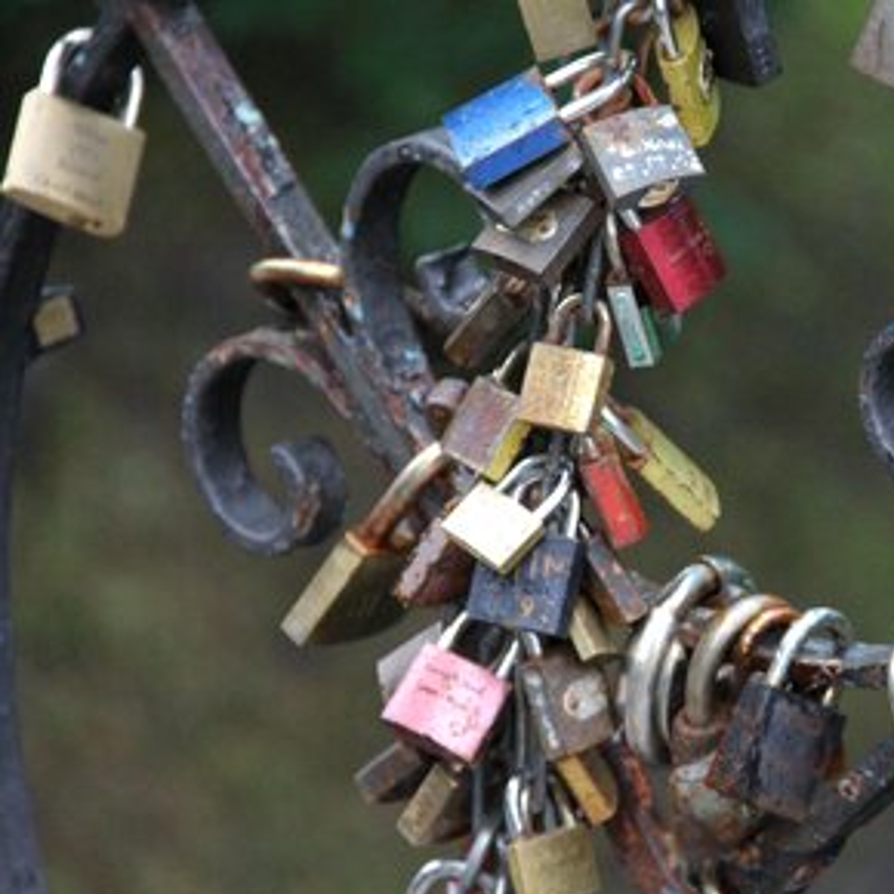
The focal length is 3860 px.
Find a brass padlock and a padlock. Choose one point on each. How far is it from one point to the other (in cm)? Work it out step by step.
Brass padlock: pixel (362, 565), depth ≈ 130.1 cm
Padlock: pixel (704, 735), depth ≈ 119.0 cm
Difference across the image ≈ 12.5 cm
Depth difference = 130.1 − 119.0 = 11.1 cm
Total distance = √(difference across the image² + depth difference²) = √(12.5² + 11.1²) = 16.7 cm
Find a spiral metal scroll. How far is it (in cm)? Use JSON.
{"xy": [288, 457], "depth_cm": 131.5}
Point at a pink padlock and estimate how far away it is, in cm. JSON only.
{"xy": [451, 698], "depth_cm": 121.9}
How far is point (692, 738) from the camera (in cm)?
119.2
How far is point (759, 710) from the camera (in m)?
1.158
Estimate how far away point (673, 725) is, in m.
1.201
